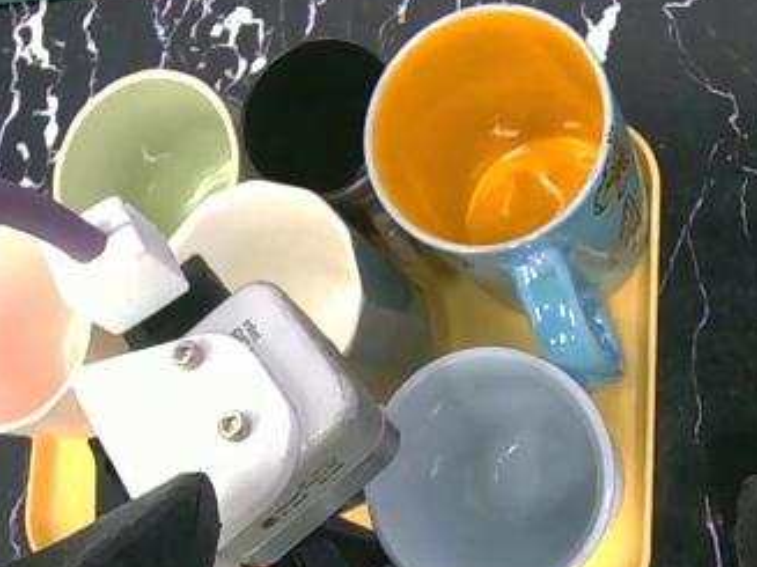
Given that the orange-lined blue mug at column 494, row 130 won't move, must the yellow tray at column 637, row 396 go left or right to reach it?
left

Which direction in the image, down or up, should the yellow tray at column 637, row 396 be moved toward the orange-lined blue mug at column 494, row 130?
up

